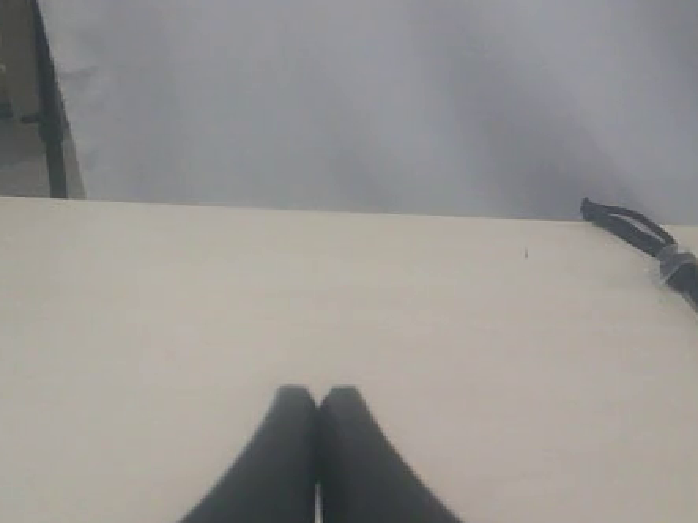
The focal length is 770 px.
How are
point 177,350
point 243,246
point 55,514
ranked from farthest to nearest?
point 243,246 > point 177,350 > point 55,514

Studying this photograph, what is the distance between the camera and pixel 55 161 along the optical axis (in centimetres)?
97.7

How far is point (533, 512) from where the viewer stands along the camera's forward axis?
381mm

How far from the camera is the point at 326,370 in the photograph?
1.536 ft

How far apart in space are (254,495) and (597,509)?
34.5 centimetres

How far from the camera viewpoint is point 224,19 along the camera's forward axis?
2.809ft

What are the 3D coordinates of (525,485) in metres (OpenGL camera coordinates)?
(0.088, -0.113, -0.396)

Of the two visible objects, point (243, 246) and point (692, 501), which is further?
point (243, 246)

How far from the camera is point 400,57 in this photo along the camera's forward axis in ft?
2.85

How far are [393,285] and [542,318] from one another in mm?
108

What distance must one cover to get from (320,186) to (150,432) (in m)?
0.56

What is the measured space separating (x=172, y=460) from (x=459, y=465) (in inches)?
5.77

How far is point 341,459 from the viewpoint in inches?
3.62

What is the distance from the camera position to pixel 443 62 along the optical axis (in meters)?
0.87

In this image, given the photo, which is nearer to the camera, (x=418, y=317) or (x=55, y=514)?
(x=55, y=514)

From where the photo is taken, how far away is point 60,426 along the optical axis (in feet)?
1.34

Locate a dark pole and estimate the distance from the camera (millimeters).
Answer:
[52, 128], 964 millimeters

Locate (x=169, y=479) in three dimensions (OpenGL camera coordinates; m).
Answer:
(-0.088, -0.106, -0.379)
